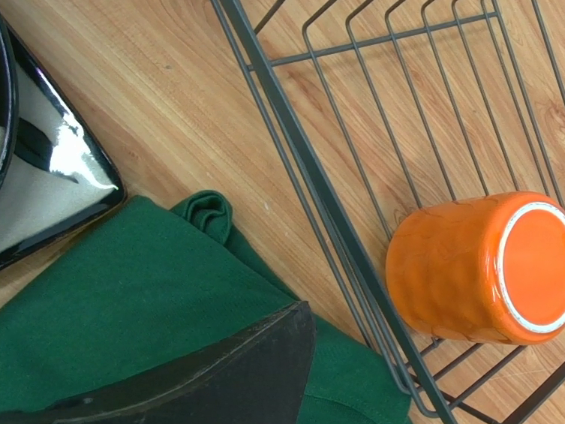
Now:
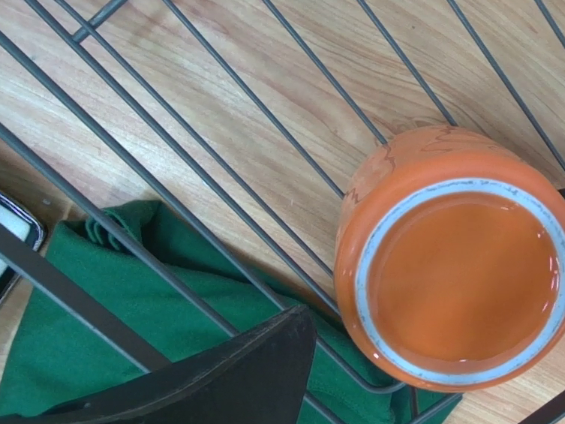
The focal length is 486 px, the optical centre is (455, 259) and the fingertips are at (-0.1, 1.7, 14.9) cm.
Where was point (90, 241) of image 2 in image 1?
[179, 215]
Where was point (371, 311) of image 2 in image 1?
[501, 270]
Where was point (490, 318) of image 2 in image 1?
[546, 293]
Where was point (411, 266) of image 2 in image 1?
[518, 248]
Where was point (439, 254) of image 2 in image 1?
[531, 245]
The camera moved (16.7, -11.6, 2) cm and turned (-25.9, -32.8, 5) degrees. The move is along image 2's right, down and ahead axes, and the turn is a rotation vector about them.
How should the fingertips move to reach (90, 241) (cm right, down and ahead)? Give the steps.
Same point in image 1: (179, 215)
Lens distortion: small
Without the rotation = (179, 215) rotated by (25.9, 32.8, -5) degrees = (459, 0)
Disparity in x = 459 - 90 = 369 px
Pixels from centre = 459 - 455 = 4 px
Depth = (focal length × move right - pixels from centre × move ahead) / disparity = (486 × 16.7 - 4 × 2) / 369 = (8116.2 - 8) / 369 = 8108.2 / 369 = 22.0 cm
Right of the camera ≈ -16.8 cm
Down from the camera ≈ -0.8 cm
From the fingertips = (right, down, depth) - fingertips = (-16.8, -0.8, 22.0) - (-0.1, 1.7, 14.9) = (-16.7, -2.5, 7.1) cm
Would closing now pinch that exact spot? no
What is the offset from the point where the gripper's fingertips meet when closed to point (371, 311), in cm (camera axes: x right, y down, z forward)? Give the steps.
Same point in image 1: (501, 270)
Lens distortion: small
Without the rotation = (501, 270) rotated by (25.9, 32.8, -5) degrees = (861, -26)
Disparity in x = 861 - 371 = 490 px
Pixels from centre = 861 - 455 = 406 px
Depth = (focal length × move right - pixels from centre × move ahead) / disparity = (486 × 16.7 - 406 × 2) / 490 = (8116.2 - 812) / 490 = 7304.2 / 490 = 14.9 cm
Right of the camera = (x - centre x) × depth / focal length = (371 - 455) × 14.9 / 486 = -2.6 cm
Down from the camera = (y - centre y) × depth / focal length = (311 - 259) × 14.9 / 486 = 1.6 cm
From the fingertips = (right, down, depth) - fingertips = (-2.6, 1.6, 14.9) - (-0.1, 1.7, 14.9) = (-2.5, -0.1, 0.0) cm
Would closing now pinch that exact spot? maybe
